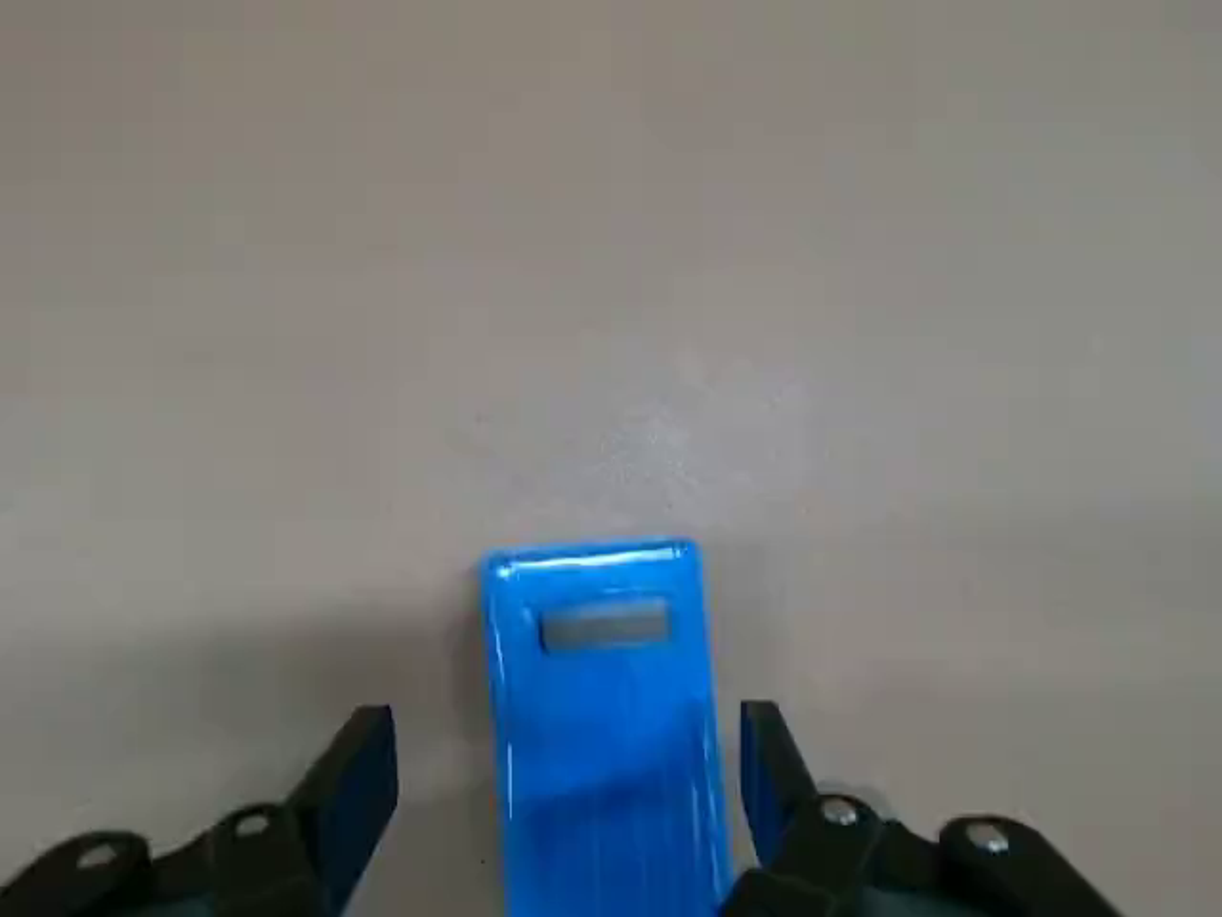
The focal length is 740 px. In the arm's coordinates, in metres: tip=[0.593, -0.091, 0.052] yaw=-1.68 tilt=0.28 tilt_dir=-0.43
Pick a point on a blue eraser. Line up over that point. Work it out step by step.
Blue eraser: pixel (608, 726)
Going straight down, the gripper lands at: (572, 715)
Error right in the image ≈ 0.007 m
Error up in the image ≈ -0.003 m
Image right, in the arm's axes = (cos(yaw), sin(yaw)) = (cos(-1.68), sin(-1.68)) = (-0.109, -0.994)
Image up, in the arm's axes = (-sin(yaw), cos(yaw)) = (0.994, -0.109)
Move = error right × image right + error up × image up = 0.007 × (-0.109, -0.994) + (-0.003) × (0.994, -0.109) = (-0.004, -0.007) m
Target = tip + move = (0.593, -0.091) + (-0.004, -0.007) = (0.589, -0.098) m
Length of the move = √((-0.004)² + (-0.007)²) = 0.008 m
Lined up before the move (within 0.02 m)? 0.008 < 0.02, so yes
